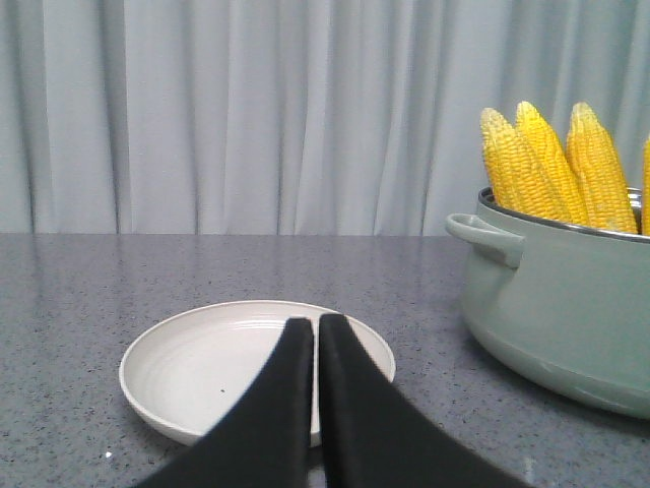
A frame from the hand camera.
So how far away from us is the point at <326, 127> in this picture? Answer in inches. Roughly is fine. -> The point at <326, 127> sits about 30 in away.
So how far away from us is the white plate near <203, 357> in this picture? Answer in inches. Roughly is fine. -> The white plate near <203, 357> sits about 16 in away.
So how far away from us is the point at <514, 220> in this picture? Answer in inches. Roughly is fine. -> The point at <514, 220> sits about 15 in away.
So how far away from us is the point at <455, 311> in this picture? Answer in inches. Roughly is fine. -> The point at <455, 311> sits about 21 in away.
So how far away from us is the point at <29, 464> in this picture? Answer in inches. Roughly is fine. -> The point at <29, 464> sits about 12 in away.
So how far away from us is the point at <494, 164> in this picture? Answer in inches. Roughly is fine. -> The point at <494, 164> sits about 17 in away.
